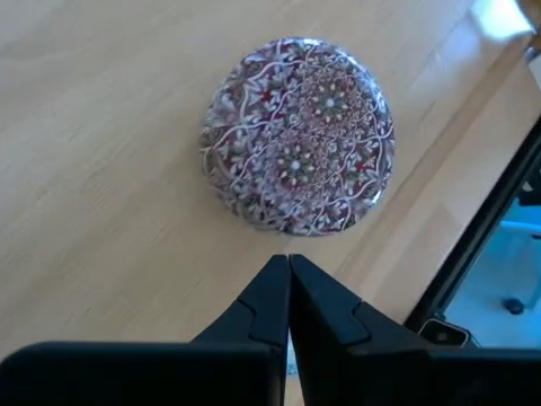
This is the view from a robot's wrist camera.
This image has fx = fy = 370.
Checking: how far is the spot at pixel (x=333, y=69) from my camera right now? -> Roughly 0.114 meters.
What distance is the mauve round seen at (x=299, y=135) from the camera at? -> The depth is 0.110 meters.
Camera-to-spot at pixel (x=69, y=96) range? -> It's 0.119 meters away.
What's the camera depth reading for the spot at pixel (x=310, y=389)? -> The camera is 0.077 meters from the spot at pixel (x=310, y=389).
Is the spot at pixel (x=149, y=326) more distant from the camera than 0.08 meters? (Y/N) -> Y
